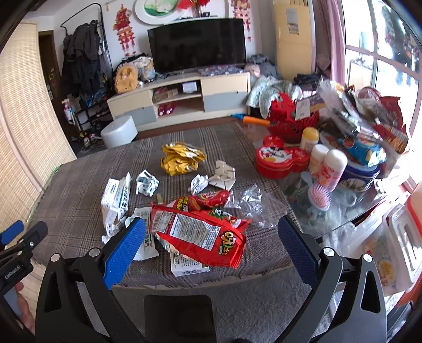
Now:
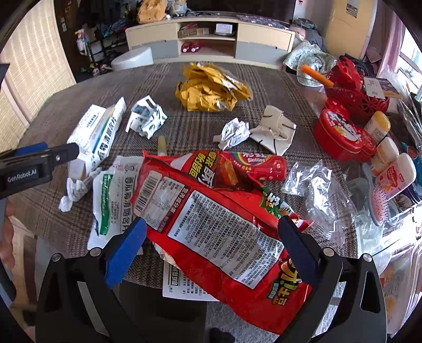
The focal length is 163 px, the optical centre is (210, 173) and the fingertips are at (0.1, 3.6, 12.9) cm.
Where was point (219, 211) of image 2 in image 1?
[189, 219]
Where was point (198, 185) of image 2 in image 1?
[179, 211]
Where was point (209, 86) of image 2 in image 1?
[180, 158]
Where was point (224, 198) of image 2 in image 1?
[190, 213]
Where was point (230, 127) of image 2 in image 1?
[195, 181]
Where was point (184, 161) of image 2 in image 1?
[173, 204]
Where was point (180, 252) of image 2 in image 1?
[175, 241]
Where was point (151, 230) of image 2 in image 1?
[160, 233]
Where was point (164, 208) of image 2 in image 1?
[166, 223]
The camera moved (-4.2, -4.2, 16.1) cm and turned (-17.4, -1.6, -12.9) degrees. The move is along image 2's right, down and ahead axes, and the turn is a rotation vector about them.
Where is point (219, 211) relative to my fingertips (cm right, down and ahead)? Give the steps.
In image 1: (189, 219)
Lens distortion: small
With the camera's turn undone = (189, 219) rotated by (17.4, 1.6, 12.9) degrees = (190, 164)
Parallax in y = 164 − 211 = -47 px
Pixels from centre = 164 − 173 = -9 px
Depth = (focal length × move down − pixels from centre × move ahead) ÷ parallax = (163 × (-4.2) − (-9) × 16.1) ÷ (-47) = (-684.6 − (-144.9)) ÷ (-47) = -539.7 ÷ (-47) = 11.5 cm
Right of the camera = (x − centre x) × depth ÷ focal length = (219 − 210) × 11.5 ÷ 163 = 0.6 cm
Down from the camera = (y − centre y) × depth ÷ focal length = (211 − 173) × 11.5 ÷ 163 = 2.7 cm
Offset = (right, down, depth) − fingertips = (0.6, 2.7, 11.5) − (0.1, 3.6, 12.9) = (0.5, -0.9, -1.4) cm
Would the fingertips close on that exact spot? maybe
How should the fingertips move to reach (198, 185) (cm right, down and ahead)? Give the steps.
In image 1: (179, 211)
Lens distortion: small
With the camera's turn undone = (179, 211) rotated by (17.4, 1.6, 12.9) degrees = (182, 154)
Parallax in y = 154 − 185 = -31 px
Pixels from centre = 154 − 173 = -19 px
Depth = (focal length × move down − pixels from centre × move ahead) ÷ parallax = (163 × (-4.2) − (-19) × 16.1) ÷ (-31) = (-684.6 − (-305.9)) ÷ (-31) = -378.7 ÷ (-31) = 12.2 cm
Right of the camera = (x − centre x) × depth ÷ focal length = (198 − 210) × 12.2 ÷ 163 = -0.9 cm
Down from the camera = (y − centre y) × depth ÷ focal length = (185 − 173) × 12.2 ÷ 163 = 0.9 cm
Offset = (right, down, depth) − fingertips = (-0.9, 0.9, 12.2) − (0.1, 3.6, 12.9) = (-1.0, -2.7, -0.7) cm
Would the fingertips close on that exact spot? no
